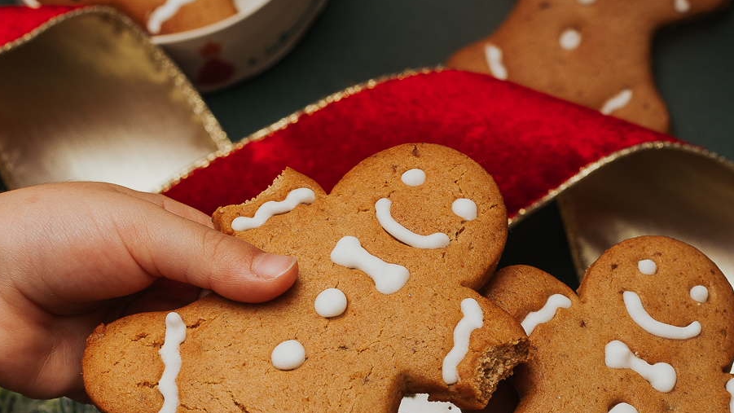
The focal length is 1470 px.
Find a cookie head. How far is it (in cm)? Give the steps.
Position in the image: (428, 209)
Edges: (349, 173), (503, 243)
Span in the image = √((503 - 349)² + (243 - 173)²) = 169 px
Actual span ≈ 3.9 cm
Distance from the camera = focal length × actual span / span in the image = 1470 × 3.9 / 169 = 33.9 cm
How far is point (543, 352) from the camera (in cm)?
33.7
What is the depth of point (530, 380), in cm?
33.5
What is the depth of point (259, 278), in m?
0.322
